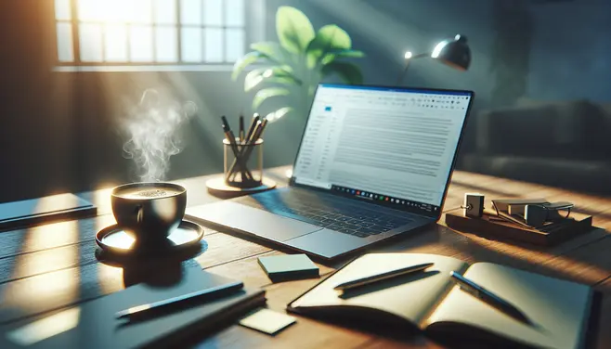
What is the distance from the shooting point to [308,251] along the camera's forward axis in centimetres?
87

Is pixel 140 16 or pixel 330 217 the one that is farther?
pixel 140 16

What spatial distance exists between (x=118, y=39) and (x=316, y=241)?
3.55 meters

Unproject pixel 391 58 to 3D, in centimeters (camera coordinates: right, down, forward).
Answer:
(60, -81, 390)

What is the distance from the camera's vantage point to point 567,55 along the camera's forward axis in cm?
282

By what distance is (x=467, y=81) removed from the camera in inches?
132

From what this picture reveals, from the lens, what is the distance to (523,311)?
618 millimetres

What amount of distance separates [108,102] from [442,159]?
9.85ft

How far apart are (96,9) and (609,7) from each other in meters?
3.14

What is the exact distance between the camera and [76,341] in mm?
551

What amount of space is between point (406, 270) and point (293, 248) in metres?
0.22

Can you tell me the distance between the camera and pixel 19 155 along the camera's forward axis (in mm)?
3303

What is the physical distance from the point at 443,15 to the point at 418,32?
0.22 metres

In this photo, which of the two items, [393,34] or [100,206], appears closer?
[100,206]

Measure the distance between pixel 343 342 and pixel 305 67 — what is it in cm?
305

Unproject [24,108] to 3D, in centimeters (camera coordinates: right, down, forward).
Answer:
(-167, -39, 330)

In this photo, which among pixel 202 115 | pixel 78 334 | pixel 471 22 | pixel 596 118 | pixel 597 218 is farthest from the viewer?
pixel 202 115

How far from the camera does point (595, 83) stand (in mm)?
2717

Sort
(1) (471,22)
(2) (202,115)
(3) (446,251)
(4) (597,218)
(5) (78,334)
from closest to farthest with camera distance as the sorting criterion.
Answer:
1. (5) (78,334)
2. (3) (446,251)
3. (4) (597,218)
4. (1) (471,22)
5. (2) (202,115)

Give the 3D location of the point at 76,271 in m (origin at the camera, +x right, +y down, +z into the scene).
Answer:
(-0.33, 0.14, 0.79)

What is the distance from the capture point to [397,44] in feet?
12.6

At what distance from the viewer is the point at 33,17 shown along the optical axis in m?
3.26
